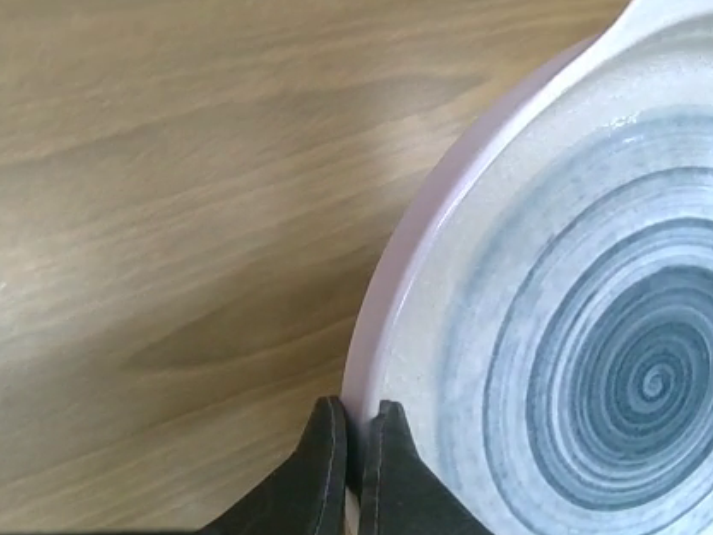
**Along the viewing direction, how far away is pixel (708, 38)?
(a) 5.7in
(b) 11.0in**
(a)

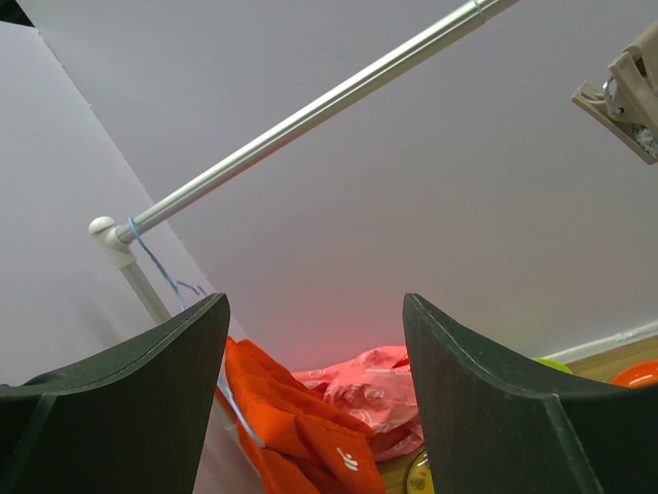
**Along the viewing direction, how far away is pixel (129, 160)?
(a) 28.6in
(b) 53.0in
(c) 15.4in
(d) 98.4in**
(a)

